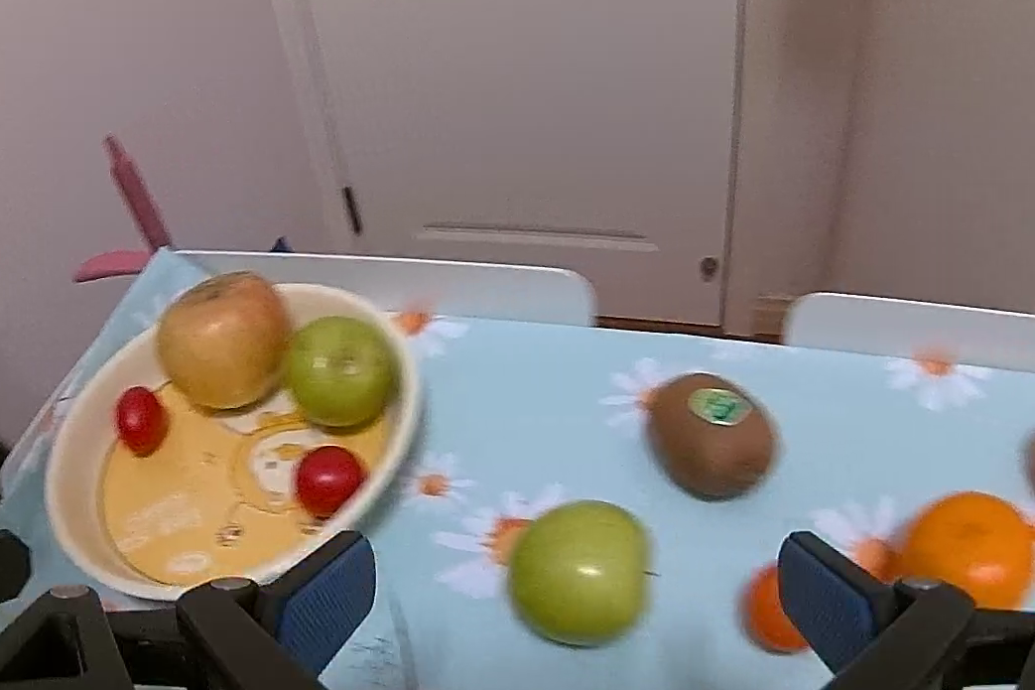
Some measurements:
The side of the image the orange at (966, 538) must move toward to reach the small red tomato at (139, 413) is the left.
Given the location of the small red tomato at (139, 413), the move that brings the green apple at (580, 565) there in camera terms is 226 millimeters to the left, 44 millimeters up and 87 millimeters forward.
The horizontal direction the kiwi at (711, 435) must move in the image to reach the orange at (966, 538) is right.
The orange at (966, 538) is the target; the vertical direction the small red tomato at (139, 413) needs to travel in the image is down.
